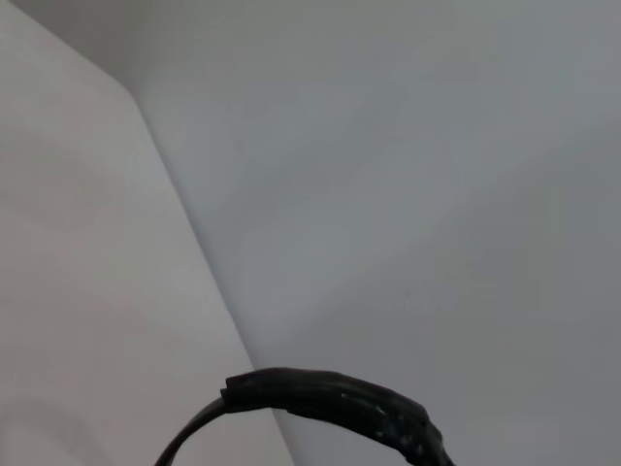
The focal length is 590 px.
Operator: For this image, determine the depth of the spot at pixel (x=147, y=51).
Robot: It's about 0.777 m away.
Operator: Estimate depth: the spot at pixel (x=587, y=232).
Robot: About 0.440 m.
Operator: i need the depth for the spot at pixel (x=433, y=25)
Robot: Close to 0.557 m.
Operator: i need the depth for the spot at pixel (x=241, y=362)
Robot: It's roughly 0.531 m from the lens.
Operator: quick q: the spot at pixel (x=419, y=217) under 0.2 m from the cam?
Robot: no
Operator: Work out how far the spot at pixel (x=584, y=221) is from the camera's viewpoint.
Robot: The camera is 0.443 m from the spot at pixel (x=584, y=221).
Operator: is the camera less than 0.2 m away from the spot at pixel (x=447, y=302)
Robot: no
